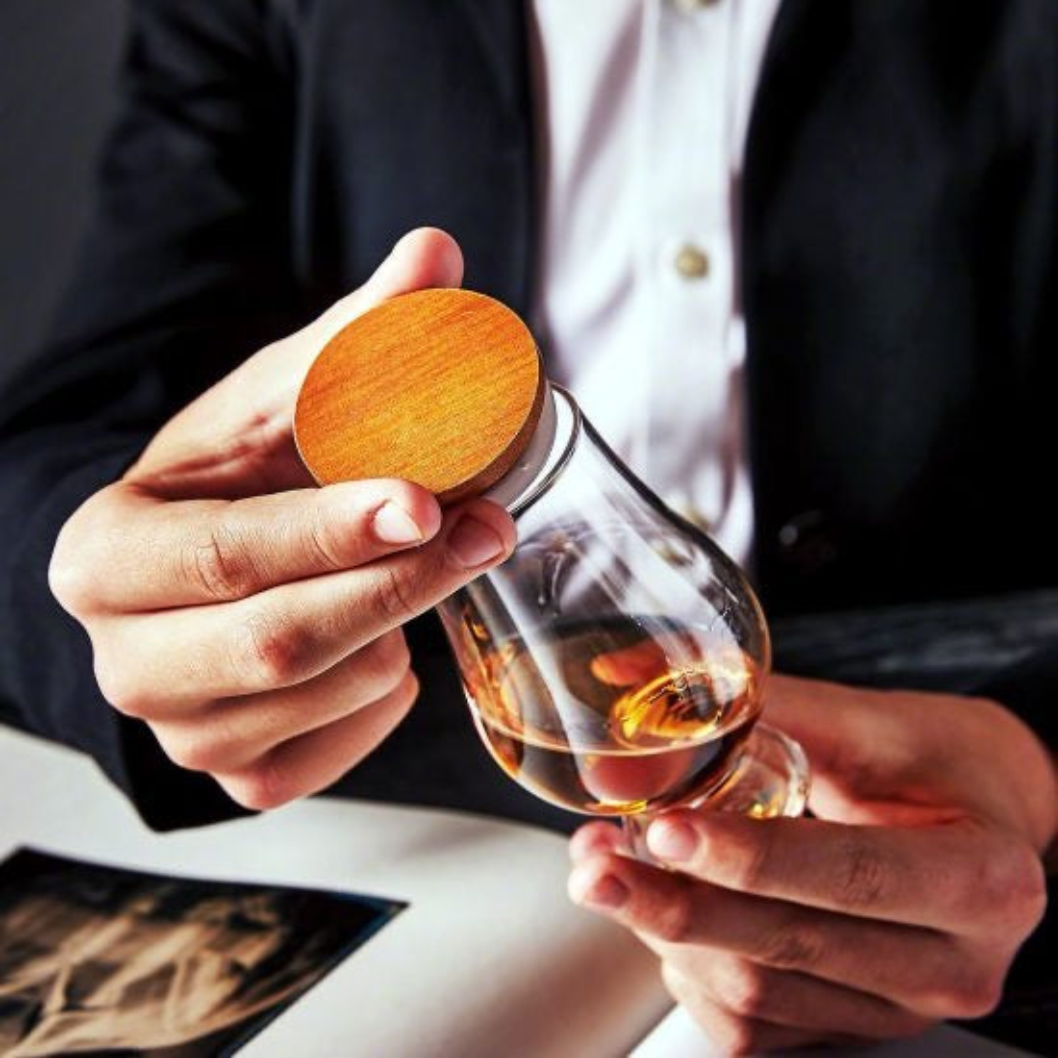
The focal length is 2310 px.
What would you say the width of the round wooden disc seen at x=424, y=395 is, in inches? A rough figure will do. 2 inches.
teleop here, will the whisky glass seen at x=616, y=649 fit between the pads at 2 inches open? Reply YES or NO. NO.
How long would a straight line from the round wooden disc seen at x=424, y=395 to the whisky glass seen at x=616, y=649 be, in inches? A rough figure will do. 3 inches.
